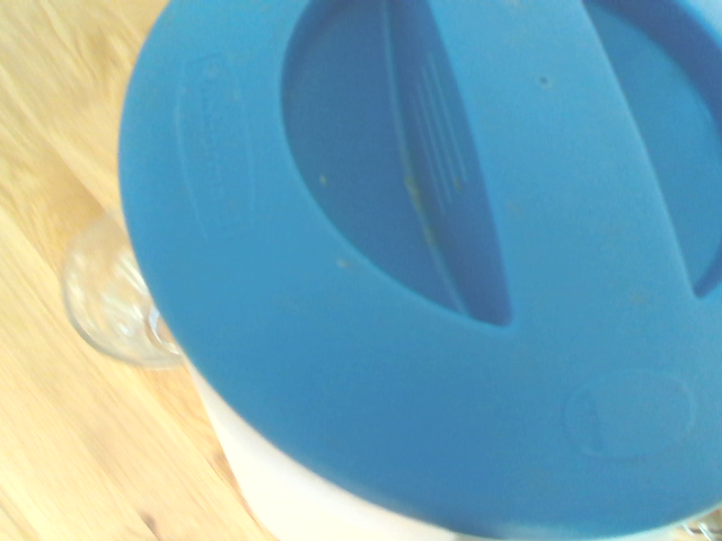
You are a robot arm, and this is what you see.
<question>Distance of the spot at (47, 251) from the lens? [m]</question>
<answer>0.433</answer>
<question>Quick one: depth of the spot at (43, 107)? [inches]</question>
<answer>18.1</answer>
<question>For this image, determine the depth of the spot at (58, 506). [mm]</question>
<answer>413</answer>
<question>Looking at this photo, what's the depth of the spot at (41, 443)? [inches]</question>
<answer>16.5</answer>
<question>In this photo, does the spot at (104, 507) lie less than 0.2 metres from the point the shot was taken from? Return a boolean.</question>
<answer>false</answer>
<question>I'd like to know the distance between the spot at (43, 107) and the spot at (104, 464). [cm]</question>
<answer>23.7</answer>
